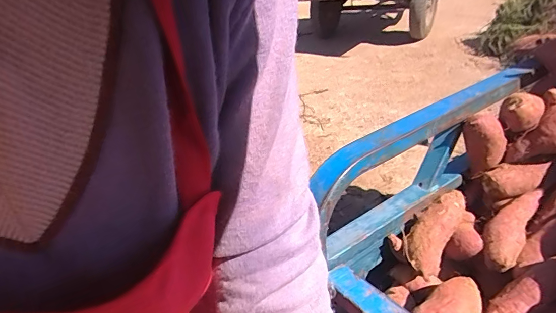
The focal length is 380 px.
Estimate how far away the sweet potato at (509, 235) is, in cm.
55.5
